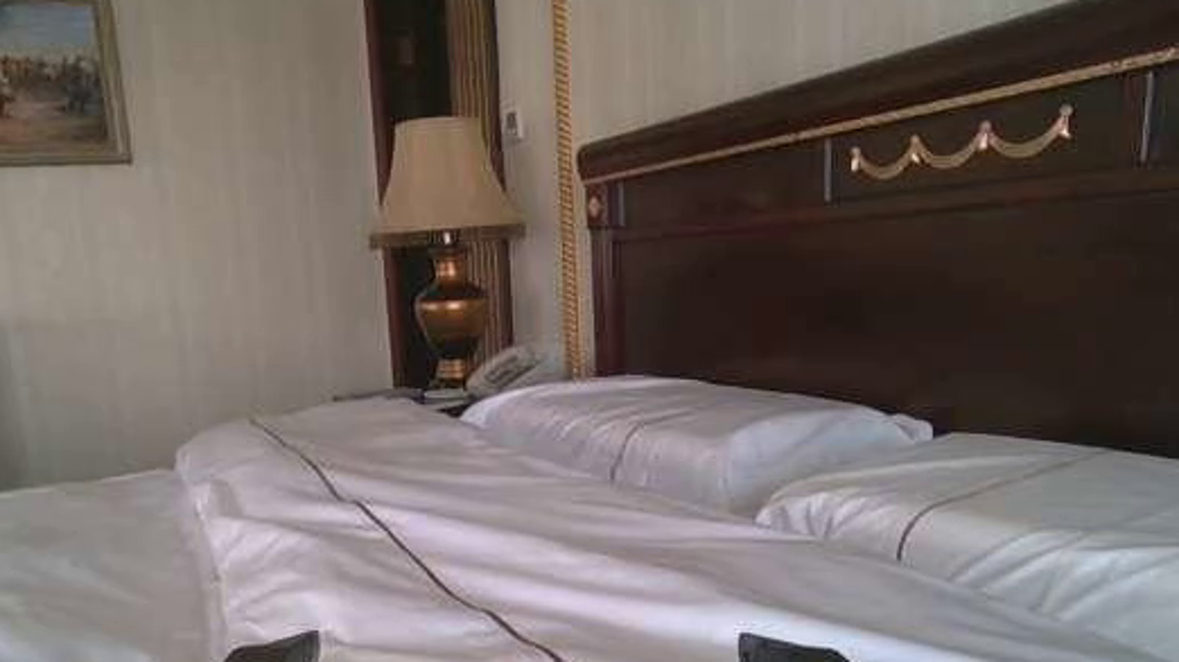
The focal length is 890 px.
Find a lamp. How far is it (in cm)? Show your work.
Pixel: (446, 202)
Opposite edges: (400, 125), (485, 320)
Size in pixels = sqrt((485 - 400)**2 + (320 - 125)**2) = 213 px
Physical size ~ 57.4 cm
Distance from the camera = focal length * physical size / size in pixels = 890 * 57.4 / 213 = 239.8 cm
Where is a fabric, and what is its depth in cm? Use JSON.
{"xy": [712, 446], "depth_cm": 125.0}
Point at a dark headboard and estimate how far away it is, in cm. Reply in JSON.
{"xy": [1024, 288], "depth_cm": 117.1}
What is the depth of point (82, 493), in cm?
145.8
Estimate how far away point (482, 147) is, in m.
2.410
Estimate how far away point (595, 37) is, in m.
2.067
